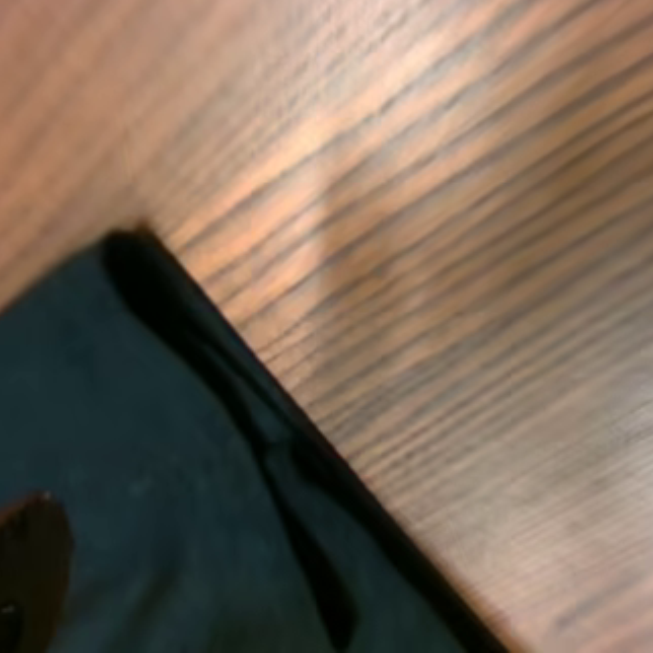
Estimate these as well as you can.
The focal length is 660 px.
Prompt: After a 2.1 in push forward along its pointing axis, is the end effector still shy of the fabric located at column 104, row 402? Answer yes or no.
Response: yes

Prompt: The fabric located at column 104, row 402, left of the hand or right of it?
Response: left

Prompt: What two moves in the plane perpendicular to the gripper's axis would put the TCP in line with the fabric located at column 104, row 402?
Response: left 3.5 in, down 2.1 in

